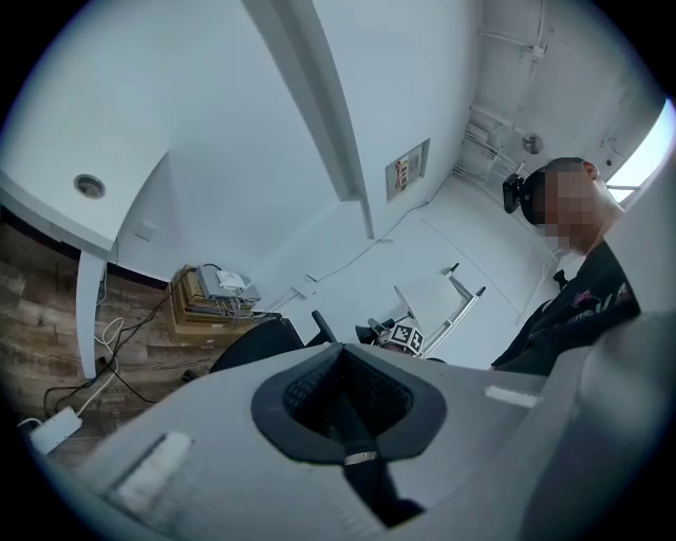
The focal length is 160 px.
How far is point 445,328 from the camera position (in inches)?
49.52

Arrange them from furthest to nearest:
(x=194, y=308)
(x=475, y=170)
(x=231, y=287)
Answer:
(x=475, y=170), (x=231, y=287), (x=194, y=308)

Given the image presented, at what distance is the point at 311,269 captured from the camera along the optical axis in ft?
5.031

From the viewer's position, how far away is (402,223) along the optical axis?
1.792 metres

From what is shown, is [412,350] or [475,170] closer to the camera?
[412,350]

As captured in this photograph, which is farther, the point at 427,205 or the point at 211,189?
the point at 427,205

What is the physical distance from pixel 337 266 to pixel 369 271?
1.128 feet

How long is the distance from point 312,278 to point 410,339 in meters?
1.322

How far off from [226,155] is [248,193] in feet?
0.739

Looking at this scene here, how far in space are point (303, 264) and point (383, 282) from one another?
0.836m

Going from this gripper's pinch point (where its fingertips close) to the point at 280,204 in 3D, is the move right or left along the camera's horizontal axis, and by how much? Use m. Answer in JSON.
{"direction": "left", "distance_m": 0.373}

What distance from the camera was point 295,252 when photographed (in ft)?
4.112

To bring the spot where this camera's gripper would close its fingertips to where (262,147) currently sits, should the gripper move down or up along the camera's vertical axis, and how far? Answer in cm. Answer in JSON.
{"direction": "up", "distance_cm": 60.0}

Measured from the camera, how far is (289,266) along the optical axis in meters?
1.330

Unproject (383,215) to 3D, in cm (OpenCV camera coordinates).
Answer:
(40.7, -48.9, 145.8)

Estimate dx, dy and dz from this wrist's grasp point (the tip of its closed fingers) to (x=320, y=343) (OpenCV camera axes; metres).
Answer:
(-0.118, 0.364, 0.695)

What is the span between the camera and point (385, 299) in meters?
1.588

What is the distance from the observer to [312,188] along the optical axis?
947mm

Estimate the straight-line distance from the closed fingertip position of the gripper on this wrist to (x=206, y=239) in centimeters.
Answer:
98.5

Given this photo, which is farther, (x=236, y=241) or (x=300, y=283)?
(x=300, y=283)

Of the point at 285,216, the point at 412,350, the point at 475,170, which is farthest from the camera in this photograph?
the point at 475,170

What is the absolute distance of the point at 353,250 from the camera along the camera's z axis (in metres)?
1.693

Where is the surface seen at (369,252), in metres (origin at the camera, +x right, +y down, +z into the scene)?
(0.311, -0.159, 1.753)

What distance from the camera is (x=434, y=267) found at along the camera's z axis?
158.7 cm

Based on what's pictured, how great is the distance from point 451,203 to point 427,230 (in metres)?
0.580

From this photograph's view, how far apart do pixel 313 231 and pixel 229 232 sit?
0.597m

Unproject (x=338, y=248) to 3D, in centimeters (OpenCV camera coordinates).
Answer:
(-2.6, -17.2, 156.1)
